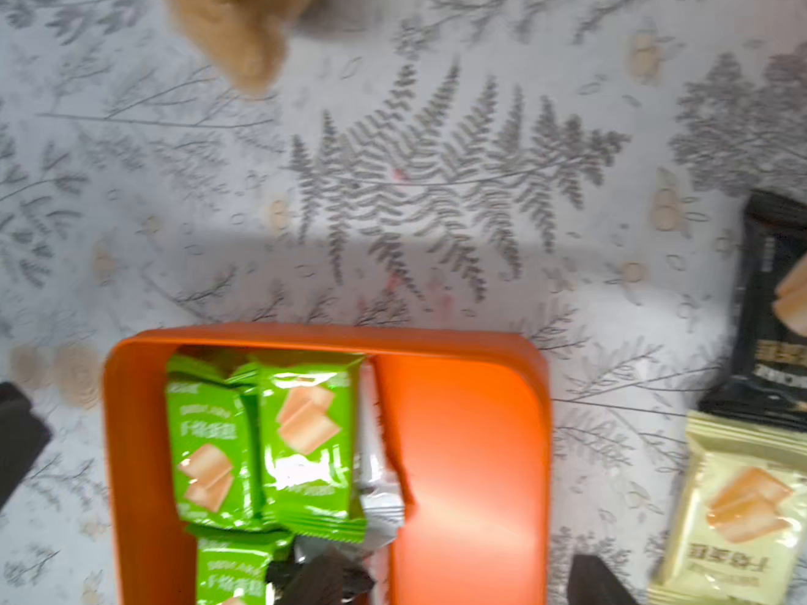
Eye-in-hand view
Which thirds line could the green packet seen at (213, 418) reach without crossing the centre of the frame: left or right?
=> left
Pulling a string tight with the glossy cream packet seen at (760, 470) as the anchor and the green packet seen at (213, 418) as the far end, which way does it stretch in the image, right or left?
=> left
